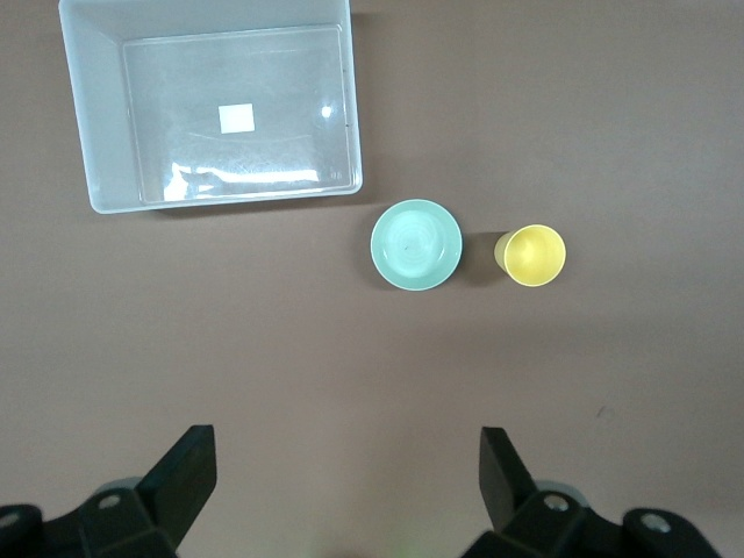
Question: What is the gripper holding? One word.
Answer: Nothing

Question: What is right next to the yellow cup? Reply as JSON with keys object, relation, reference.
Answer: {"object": "mint-green bowl", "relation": "next to", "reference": "yellow cup"}

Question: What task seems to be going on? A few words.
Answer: Probably putting tableware into a bin

Question: Width across the yellow cup at (534, 256), please. Measure in cm.
Answer: ~8.7 cm

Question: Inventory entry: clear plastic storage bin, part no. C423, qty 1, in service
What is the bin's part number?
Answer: The bin's part number is C423.

